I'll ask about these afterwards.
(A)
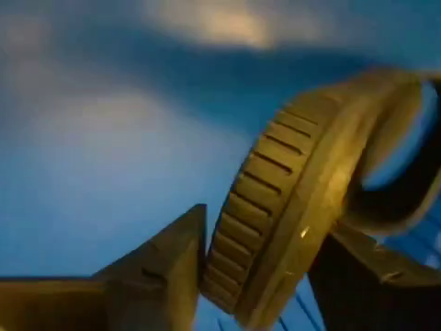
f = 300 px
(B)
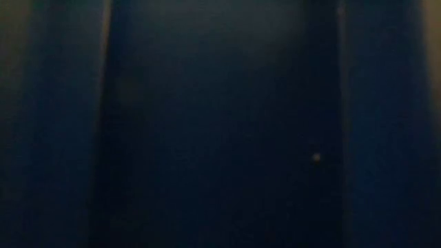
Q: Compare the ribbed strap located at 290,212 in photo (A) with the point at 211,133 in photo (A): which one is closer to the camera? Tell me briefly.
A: Closer: the ribbed strap located at 290,212 in photo (A)
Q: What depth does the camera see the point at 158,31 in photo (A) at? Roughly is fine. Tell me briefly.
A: The point at 158,31 in photo (A) sits about 7 inches away.
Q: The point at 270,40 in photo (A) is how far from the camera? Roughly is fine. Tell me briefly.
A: Looks like 8 inches.
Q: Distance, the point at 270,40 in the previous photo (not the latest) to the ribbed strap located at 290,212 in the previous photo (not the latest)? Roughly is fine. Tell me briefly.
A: About 6 inches, straight-line.
